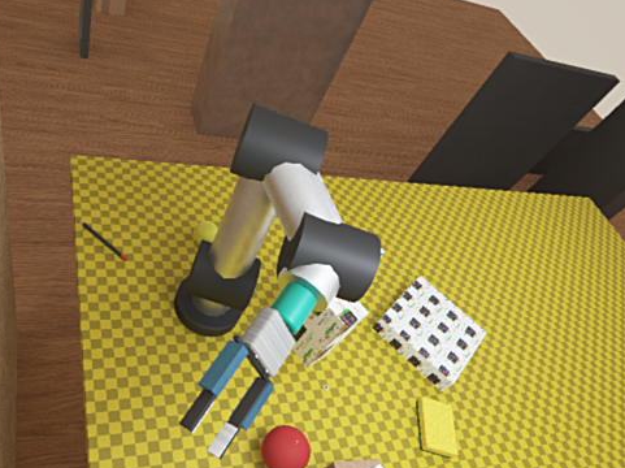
Measured from the camera, the sponge at pixel <435, 428> is 98.6 cm away.
The camera's distance to the box at pixel <430, 333> comes out to 113.0 cm.
In the real scene, the box at pixel <430, 333> and the sponge at pixel <435, 428> are separated by 21.7 cm, point to point.
The picture puts the surface at <9, 173> at a depth of 194.0 cm.
